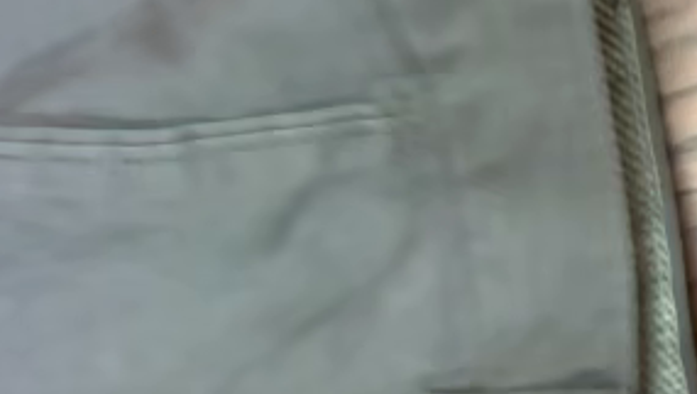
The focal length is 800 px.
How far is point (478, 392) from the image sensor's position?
185 mm

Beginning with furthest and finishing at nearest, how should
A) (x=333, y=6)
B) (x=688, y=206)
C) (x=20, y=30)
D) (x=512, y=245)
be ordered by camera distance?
(x=20, y=30), (x=333, y=6), (x=512, y=245), (x=688, y=206)

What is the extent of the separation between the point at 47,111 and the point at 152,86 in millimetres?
41

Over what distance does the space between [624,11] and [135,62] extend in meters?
0.14

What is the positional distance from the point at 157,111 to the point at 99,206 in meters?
0.04

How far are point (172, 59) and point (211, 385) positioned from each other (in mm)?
90

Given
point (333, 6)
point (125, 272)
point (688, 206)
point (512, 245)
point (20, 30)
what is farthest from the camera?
point (20, 30)

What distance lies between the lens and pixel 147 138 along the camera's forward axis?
0.24 m

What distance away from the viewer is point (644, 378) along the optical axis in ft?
0.54

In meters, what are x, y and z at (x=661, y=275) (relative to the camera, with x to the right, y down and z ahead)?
(0.067, 0.017, 0.162)

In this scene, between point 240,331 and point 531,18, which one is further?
point 240,331

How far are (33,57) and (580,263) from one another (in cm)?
18.0

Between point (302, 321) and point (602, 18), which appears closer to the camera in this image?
point (602, 18)

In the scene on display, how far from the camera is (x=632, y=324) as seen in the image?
0.17 meters

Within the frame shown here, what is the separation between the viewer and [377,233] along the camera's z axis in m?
0.20

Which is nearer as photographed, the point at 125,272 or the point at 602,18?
the point at 602,18

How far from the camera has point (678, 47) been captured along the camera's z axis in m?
0.16

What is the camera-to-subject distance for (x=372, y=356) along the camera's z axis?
7.89 inches

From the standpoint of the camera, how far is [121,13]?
0.24 metres

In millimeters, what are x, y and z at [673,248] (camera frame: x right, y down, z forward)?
(69, 11, 161)

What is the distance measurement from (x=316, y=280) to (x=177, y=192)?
5.1cm

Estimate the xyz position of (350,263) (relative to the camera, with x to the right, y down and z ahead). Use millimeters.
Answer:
(1, 17, 204)

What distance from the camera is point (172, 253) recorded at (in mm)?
235
